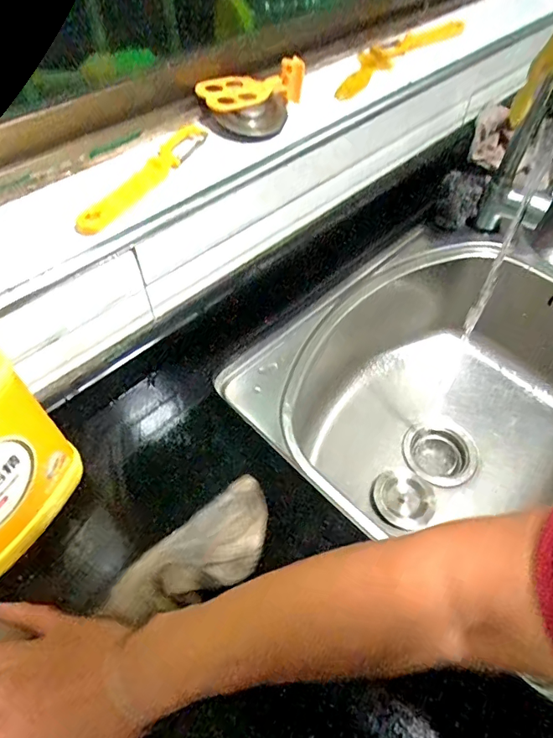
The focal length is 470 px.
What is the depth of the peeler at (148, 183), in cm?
44.5
